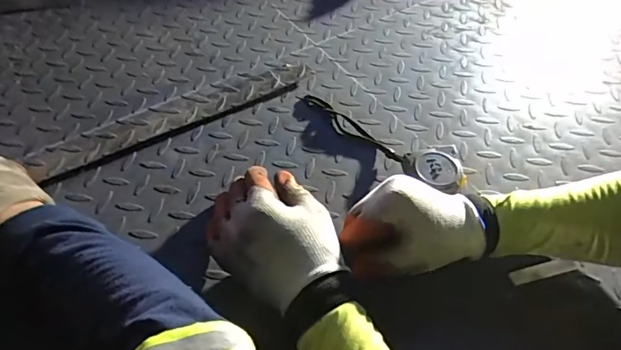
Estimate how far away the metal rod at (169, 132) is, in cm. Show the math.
Edge pixels: (39, 184), (296, 84)
Physical span ≈ 34.6 cm
Apparent span = √((296 − 39)² + (184 − 84)²) = 276 px
Focal length ≈ 430 px
Depth = focal length × physical span ÷ apparent span = 430 × 34.6 ÷ 276 = 53.9 cm
